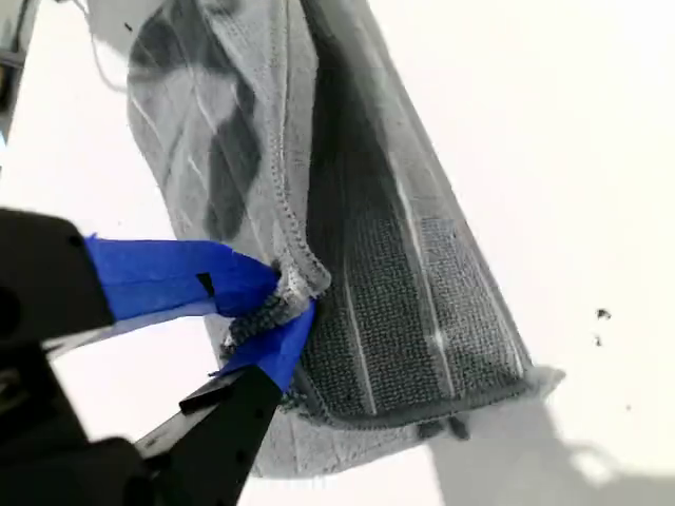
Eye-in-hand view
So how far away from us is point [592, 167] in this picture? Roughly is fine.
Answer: approximately 15 cm
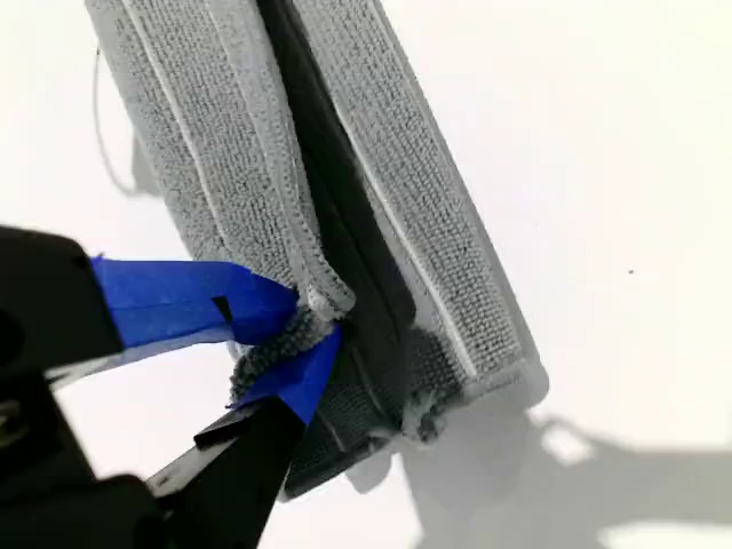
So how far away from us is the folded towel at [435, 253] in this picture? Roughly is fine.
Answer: approximately 13 cm
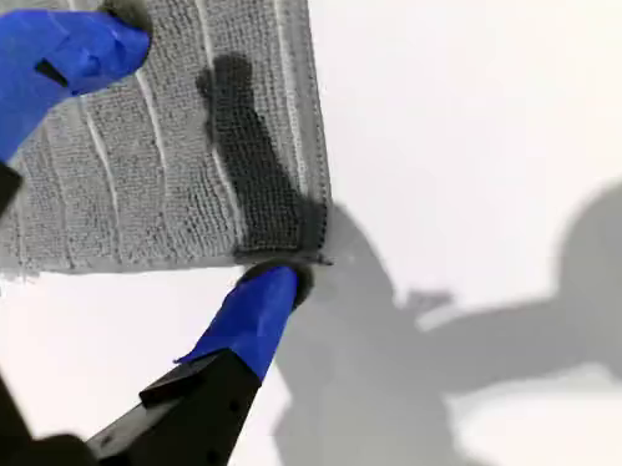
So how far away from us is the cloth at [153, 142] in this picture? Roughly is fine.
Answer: approximately 18 cm
